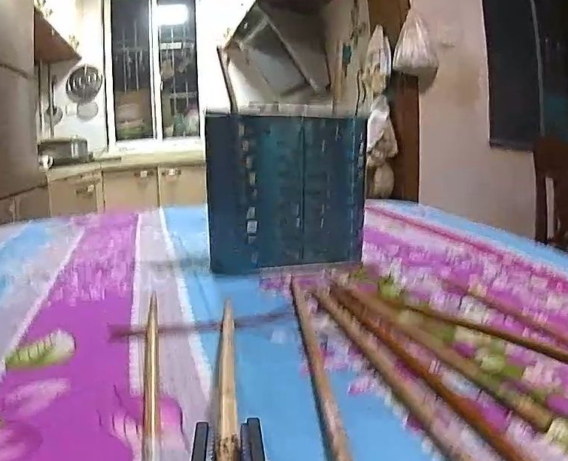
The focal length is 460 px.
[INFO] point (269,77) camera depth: 115 inches
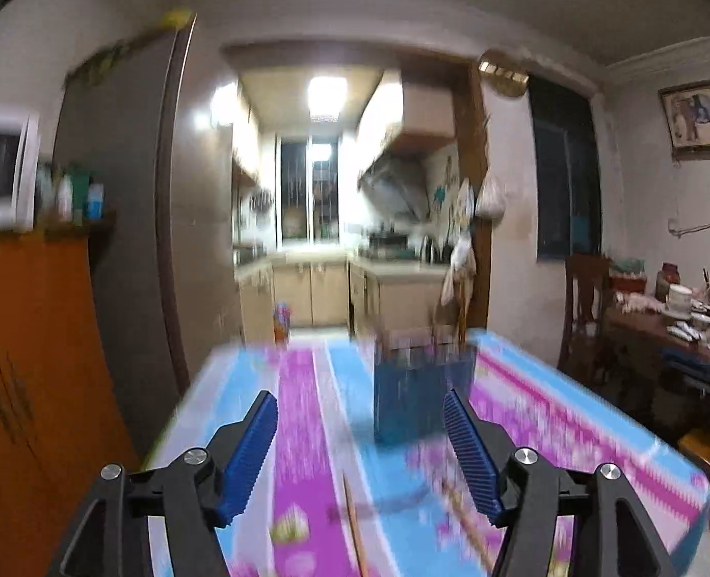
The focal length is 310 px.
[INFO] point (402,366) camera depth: 15 inches
